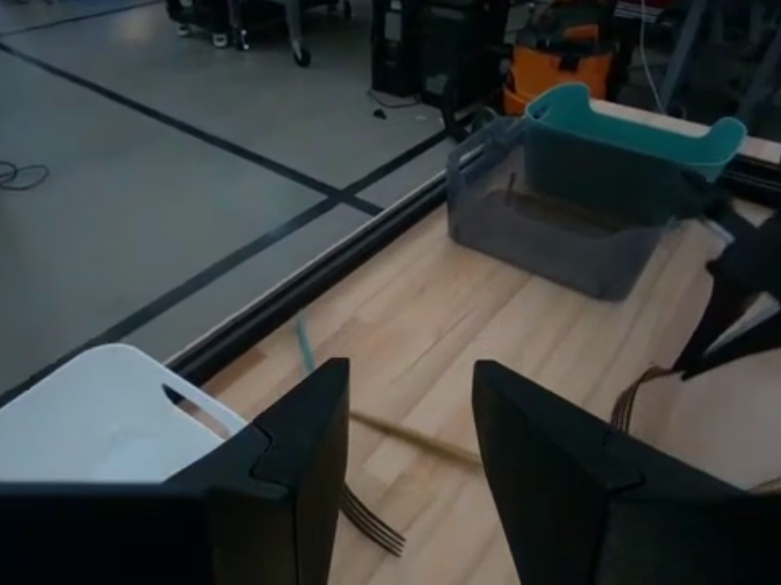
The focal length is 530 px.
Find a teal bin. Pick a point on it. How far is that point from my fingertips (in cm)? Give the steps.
Where the fingertips would meet: at (420, 389), depth: about 11.0 cm
Teal bin: at (607, 161), depth: about 50.8 cm
Forward = object depth - fingertip depth = 50.8 - 11.0 = 39.8 cm
Right of the fingertips: about 21.9 cm
Down from the fingertips: about -15.1 cm
Straight-line distance = sqrt(forward^2 + right^2 + down^2) = sqrt(39.8^2 + 21.9^2 + (-15.1)^2) = 47.9 cm
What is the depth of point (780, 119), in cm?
210.0
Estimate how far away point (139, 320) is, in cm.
161.5
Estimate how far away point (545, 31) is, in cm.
233.5
